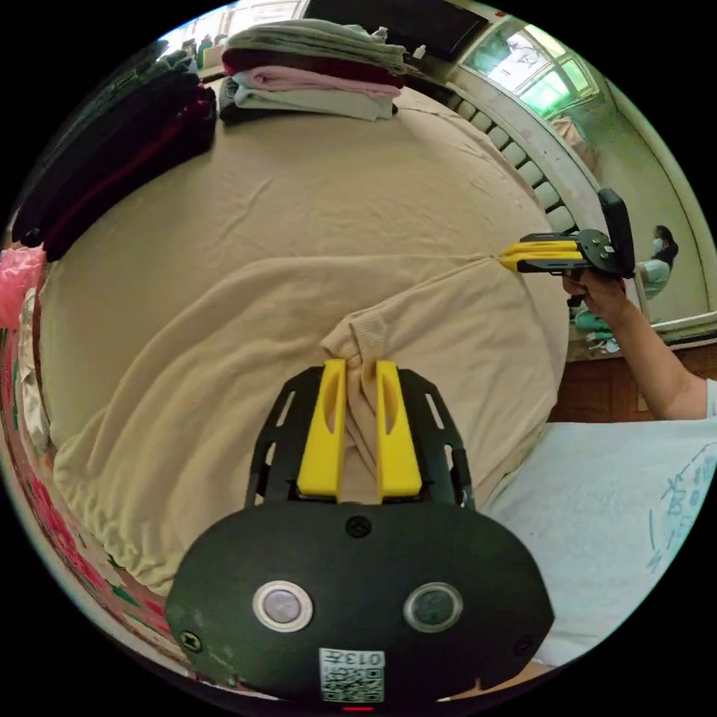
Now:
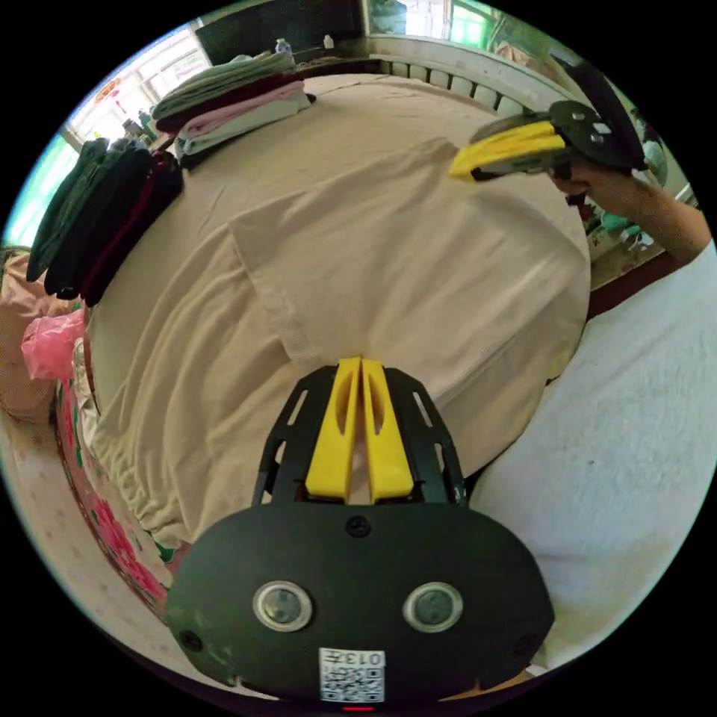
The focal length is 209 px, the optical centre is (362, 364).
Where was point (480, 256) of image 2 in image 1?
[495, 388]
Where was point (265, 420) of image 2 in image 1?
hidden
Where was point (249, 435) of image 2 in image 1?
hidden
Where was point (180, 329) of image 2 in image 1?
[195, 393]
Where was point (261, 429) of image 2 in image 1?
hidden
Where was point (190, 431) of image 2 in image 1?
[215, 512]
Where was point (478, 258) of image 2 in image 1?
[493, 390]
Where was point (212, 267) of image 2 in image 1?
[251, 322]
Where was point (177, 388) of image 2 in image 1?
[193, 465]
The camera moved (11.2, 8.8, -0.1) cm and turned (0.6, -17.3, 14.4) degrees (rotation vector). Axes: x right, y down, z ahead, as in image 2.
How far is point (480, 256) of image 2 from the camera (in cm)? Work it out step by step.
Match in image 1: (495, 388)
Lens distortion: too large to triangulate
Depth: about 17.2 cm
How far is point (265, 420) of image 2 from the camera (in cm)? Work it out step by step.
Match in image 1: hidden, so can't triangulate
Depth: about 15.5 cm
